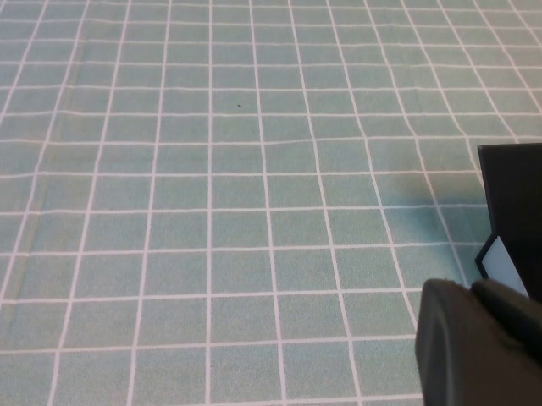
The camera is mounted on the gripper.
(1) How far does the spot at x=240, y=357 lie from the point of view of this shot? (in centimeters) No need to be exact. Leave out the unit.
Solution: 33
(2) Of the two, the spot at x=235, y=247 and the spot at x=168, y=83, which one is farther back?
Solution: spot at x=168, y=83
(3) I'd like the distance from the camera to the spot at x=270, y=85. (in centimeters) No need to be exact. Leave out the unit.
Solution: 51
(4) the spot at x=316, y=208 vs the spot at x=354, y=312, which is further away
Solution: spot at x=316, y=208
